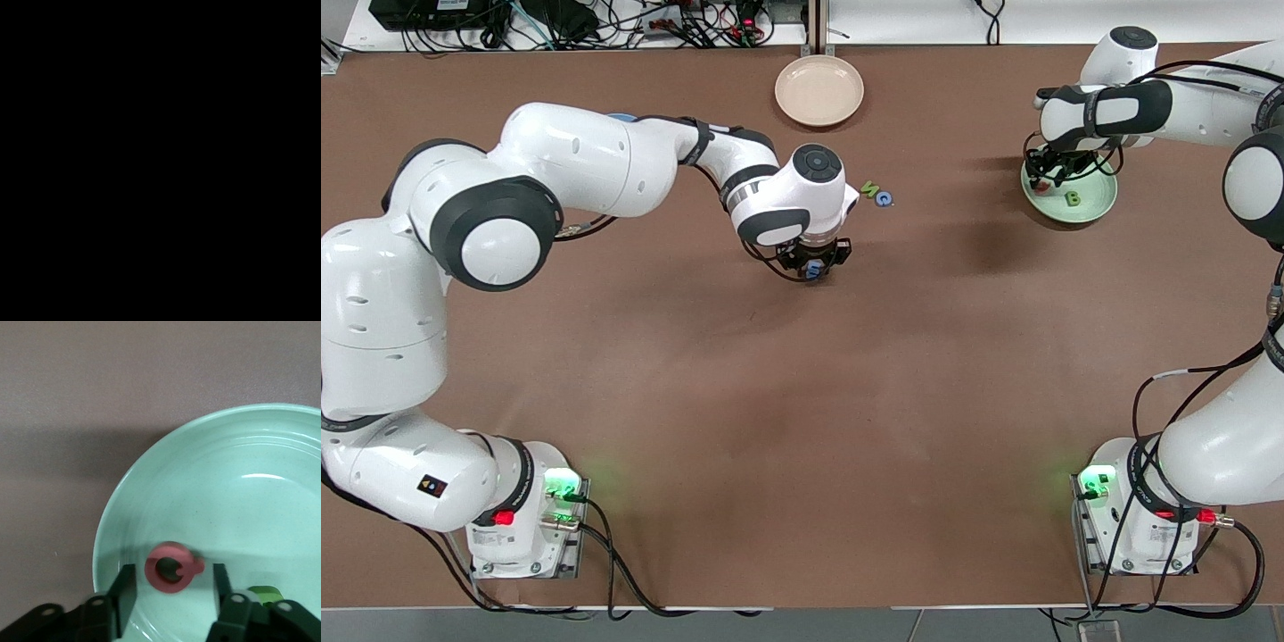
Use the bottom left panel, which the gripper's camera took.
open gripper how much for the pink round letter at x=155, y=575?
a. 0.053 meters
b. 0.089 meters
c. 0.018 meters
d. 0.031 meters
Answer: d
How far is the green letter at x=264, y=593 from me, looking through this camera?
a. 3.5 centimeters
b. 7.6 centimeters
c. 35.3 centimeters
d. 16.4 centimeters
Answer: d
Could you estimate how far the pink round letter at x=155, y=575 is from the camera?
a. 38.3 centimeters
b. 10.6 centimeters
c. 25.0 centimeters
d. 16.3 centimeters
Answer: d
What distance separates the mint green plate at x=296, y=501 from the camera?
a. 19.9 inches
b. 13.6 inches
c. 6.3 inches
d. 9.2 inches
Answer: c
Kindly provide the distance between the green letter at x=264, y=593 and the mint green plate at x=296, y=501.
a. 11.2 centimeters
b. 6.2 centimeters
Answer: b
